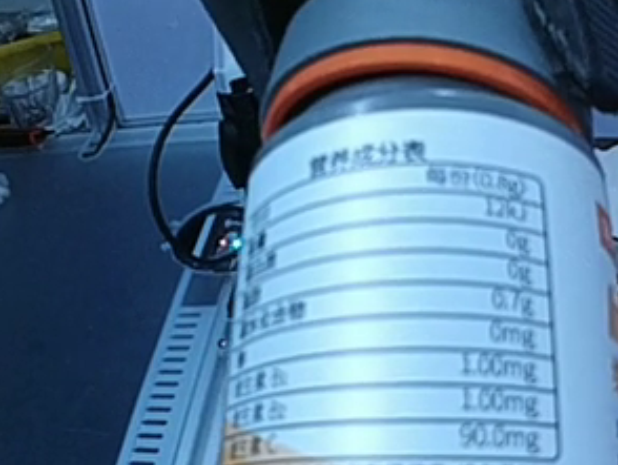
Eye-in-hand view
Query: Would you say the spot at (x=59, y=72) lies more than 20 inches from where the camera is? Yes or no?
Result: Yes
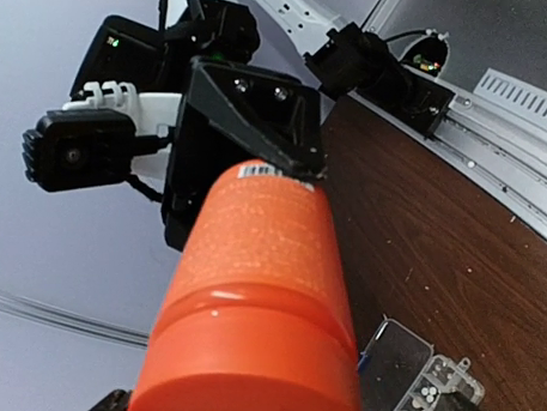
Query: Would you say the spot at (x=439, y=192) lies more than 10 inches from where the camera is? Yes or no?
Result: Yes
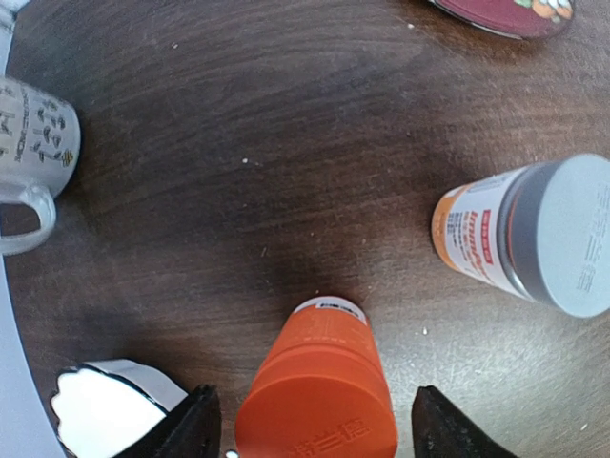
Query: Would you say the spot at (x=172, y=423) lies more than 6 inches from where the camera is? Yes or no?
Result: No
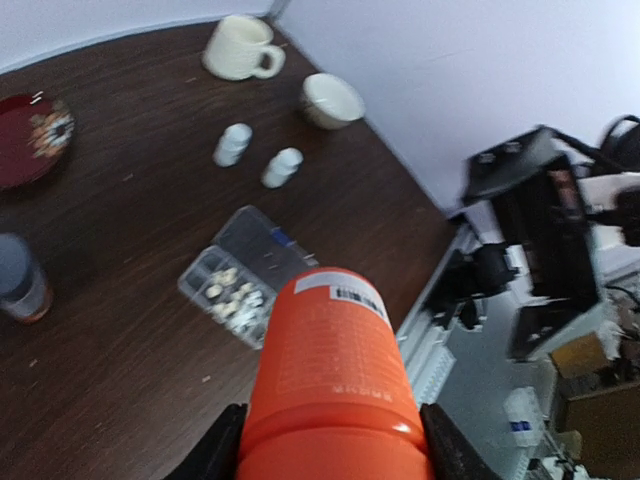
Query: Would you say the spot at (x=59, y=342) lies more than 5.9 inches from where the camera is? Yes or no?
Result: Yes
